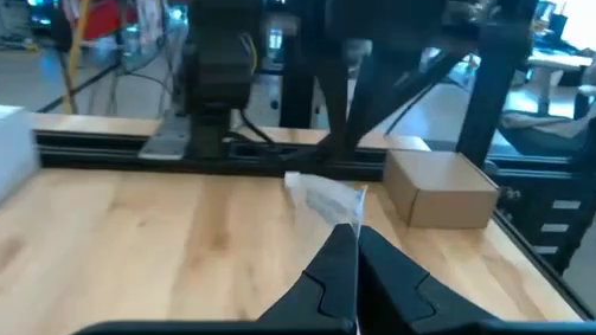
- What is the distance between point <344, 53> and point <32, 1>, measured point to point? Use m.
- Best guess: 4.618m.
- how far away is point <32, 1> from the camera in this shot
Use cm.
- Point <32, 1> sits about 378.0cm away.
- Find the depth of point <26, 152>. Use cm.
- Depth: 45.5cm.
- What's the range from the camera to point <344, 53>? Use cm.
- About 21.4cm from the camera.
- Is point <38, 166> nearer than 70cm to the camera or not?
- Yes
